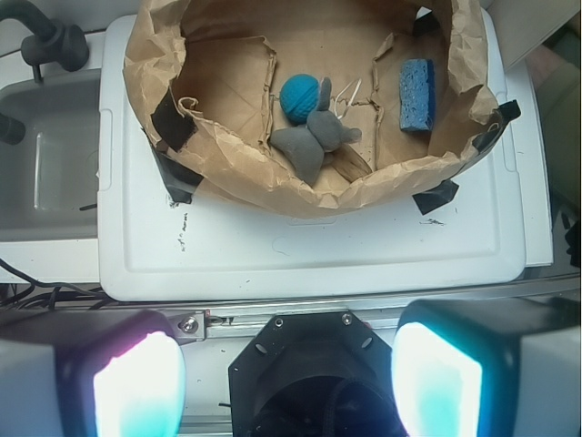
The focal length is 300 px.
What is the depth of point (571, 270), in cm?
28.8
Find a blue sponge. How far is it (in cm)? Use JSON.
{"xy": [416, 73], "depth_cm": 26.7}
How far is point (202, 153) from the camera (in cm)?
17.1
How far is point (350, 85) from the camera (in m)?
0.296
